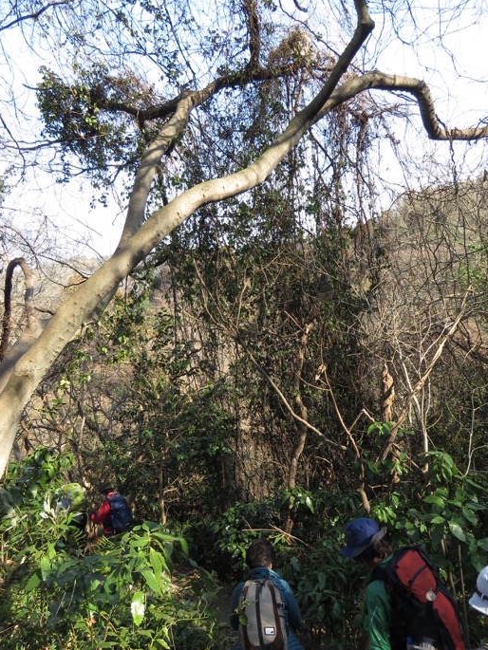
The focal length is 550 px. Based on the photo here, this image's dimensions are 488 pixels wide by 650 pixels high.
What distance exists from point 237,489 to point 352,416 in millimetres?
2007

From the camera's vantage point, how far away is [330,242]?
7679 mm

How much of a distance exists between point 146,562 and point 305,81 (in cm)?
760

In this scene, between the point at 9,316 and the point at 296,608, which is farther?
the point at 9,316

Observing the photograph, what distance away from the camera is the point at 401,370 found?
5.70 m

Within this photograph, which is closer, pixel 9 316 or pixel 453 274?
pixel 453 274

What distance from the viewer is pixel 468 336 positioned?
19.5ft

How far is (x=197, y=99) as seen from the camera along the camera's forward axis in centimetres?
753

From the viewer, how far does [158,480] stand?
7.64 meters

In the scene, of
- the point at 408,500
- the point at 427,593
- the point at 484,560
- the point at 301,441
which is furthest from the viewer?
the point at 301,441

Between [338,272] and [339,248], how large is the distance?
1.45ft

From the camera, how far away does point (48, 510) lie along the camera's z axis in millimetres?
3828

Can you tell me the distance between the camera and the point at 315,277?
7431 millimetres

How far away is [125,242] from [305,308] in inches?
137

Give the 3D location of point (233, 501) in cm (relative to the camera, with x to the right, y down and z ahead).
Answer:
(-15, 248, 765)

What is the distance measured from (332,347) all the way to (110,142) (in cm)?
461

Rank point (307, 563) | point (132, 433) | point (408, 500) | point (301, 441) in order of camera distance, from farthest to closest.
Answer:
point (132, 433), point (301, 441), point (307, 563), point (408, 500)

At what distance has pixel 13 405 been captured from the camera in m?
3.79

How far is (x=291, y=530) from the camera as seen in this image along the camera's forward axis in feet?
20.5

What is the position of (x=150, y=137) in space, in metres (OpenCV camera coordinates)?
(-1.40, -2.82, 8.28)

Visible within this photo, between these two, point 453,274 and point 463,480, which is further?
point 453,274

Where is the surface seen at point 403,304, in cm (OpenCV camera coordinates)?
(178, -23, 603)

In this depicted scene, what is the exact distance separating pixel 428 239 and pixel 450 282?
605 millimetres
